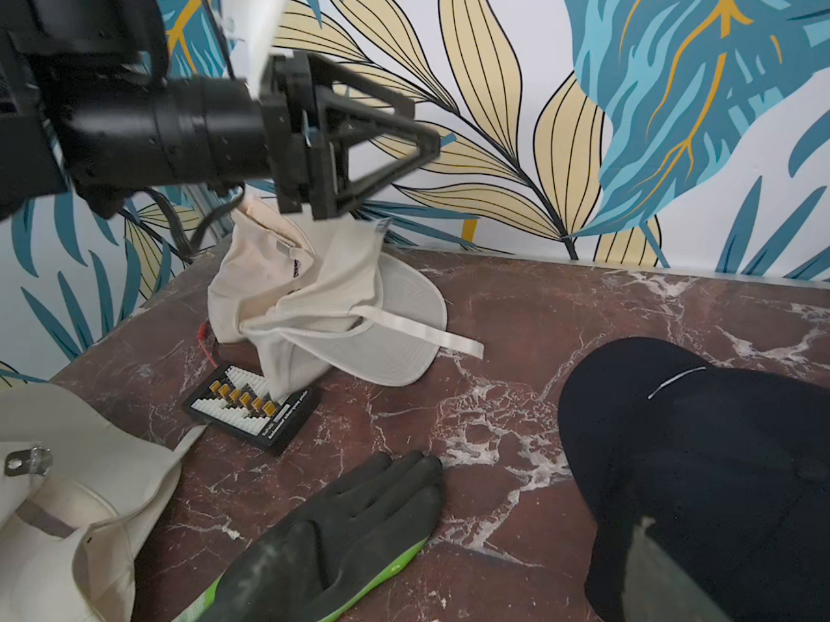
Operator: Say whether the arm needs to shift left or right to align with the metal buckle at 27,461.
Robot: Left.
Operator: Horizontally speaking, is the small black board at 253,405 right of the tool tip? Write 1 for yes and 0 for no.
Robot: 0
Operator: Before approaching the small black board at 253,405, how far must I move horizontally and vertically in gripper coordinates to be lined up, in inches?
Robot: 8.5 inches left / 8.0 inches down.
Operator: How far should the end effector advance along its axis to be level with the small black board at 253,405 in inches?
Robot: 12.1 inches.
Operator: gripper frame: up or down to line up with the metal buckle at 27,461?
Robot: Down.
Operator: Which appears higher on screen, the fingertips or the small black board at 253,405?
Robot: The small black board at 253,405.
